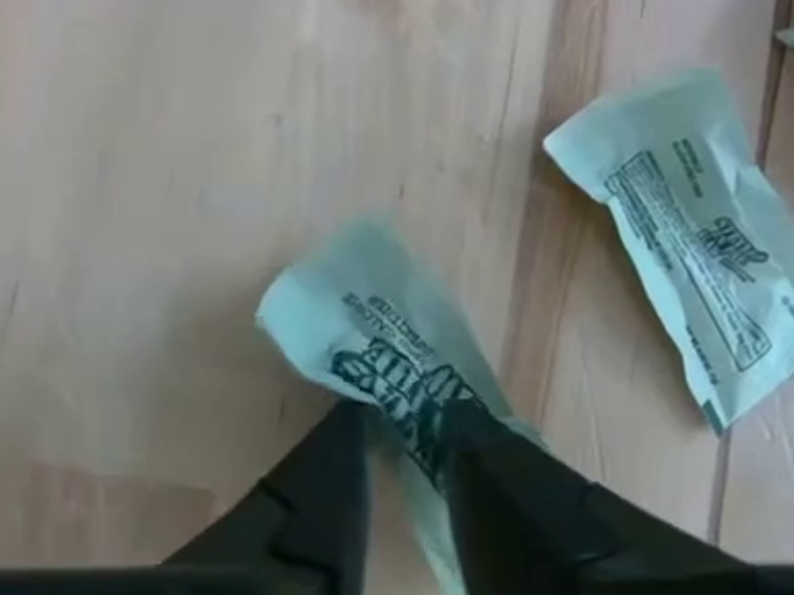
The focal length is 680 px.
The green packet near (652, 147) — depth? 11.4 cm.
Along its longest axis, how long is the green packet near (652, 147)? 5.8 cm.
